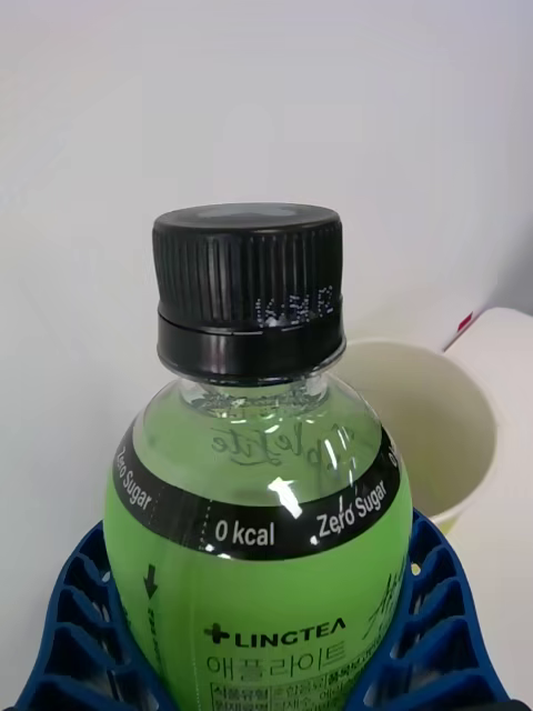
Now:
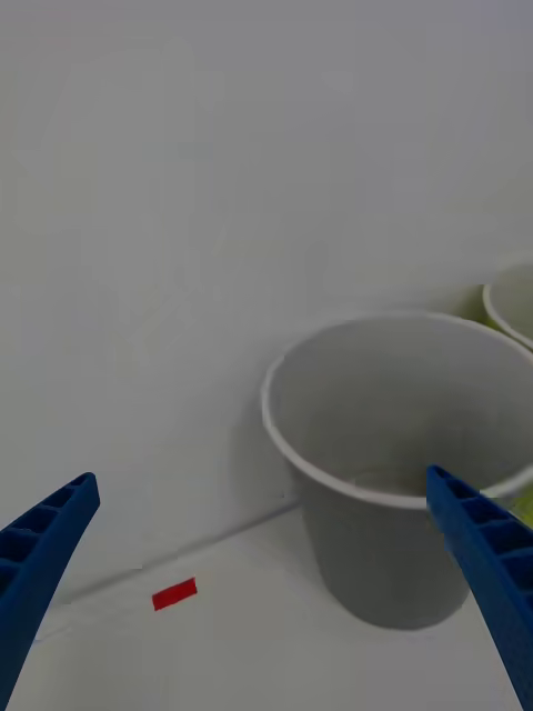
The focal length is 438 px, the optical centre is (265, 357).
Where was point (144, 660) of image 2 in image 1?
out of view
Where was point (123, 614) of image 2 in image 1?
out of view
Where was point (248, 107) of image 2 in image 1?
out of view
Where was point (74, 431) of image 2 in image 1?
out of view
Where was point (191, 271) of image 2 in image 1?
out of view
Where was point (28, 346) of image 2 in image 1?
out of view
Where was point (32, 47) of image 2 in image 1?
out of view
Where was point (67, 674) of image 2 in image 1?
out of view
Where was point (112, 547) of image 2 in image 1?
out of view
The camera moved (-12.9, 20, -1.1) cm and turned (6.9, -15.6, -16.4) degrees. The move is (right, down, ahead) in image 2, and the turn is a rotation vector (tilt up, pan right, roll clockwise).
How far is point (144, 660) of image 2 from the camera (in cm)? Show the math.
Same point in image 1: out of view, so can't triangulate
Depth by eye ≈ 39.7 cm
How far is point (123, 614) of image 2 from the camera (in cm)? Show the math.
Same point in image 1: out of view, so can't triangulate
Depth by eye ≈ 43.3 cm
